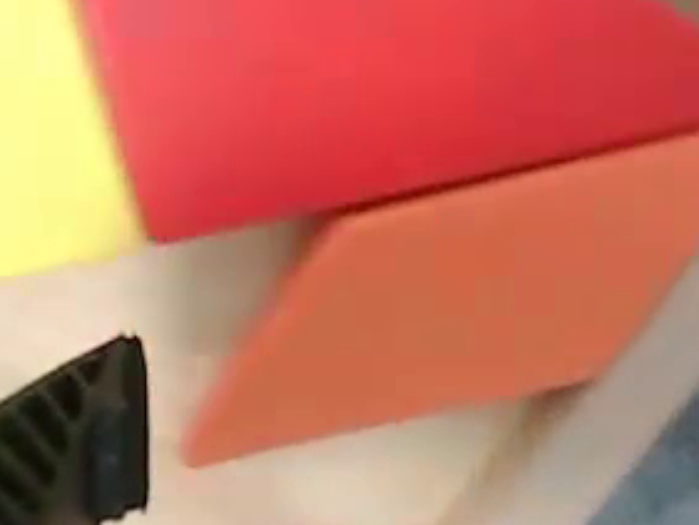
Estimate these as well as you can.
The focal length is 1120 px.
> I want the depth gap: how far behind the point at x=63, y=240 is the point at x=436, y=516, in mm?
25mm
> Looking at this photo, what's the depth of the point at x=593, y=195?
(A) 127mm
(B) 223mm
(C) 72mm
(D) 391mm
A
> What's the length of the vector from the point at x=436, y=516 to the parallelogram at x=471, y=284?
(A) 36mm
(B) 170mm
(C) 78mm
A
